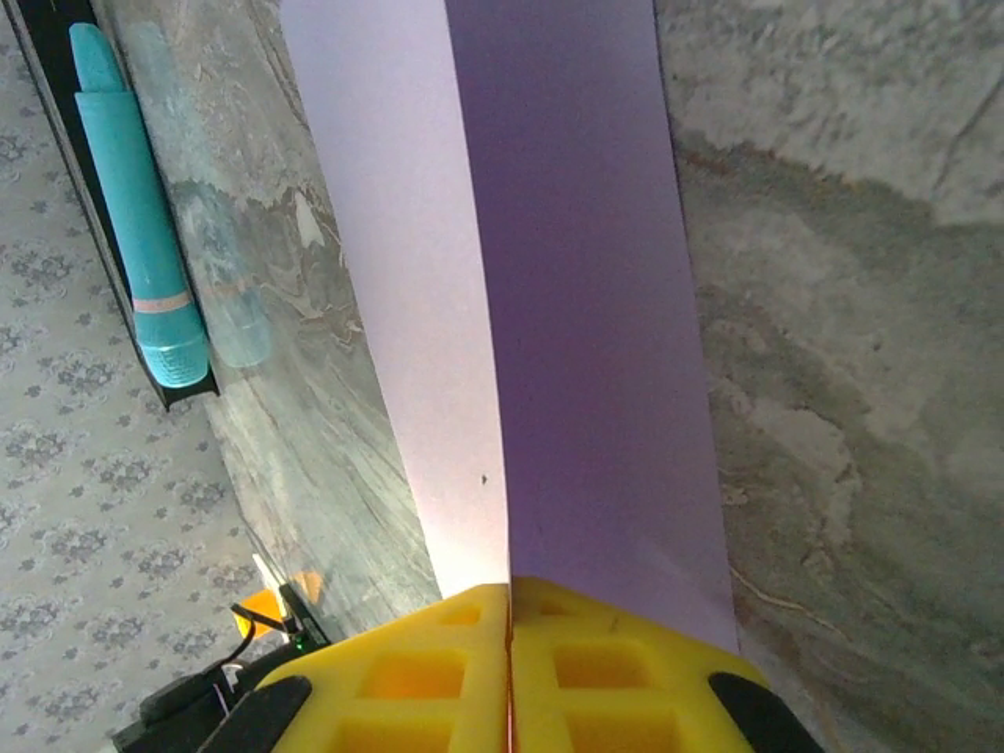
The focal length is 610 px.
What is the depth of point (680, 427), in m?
0.09
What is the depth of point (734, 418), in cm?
8.0
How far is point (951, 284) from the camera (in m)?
0.06
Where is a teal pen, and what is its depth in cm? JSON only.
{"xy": [141, 220], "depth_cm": 40.1}
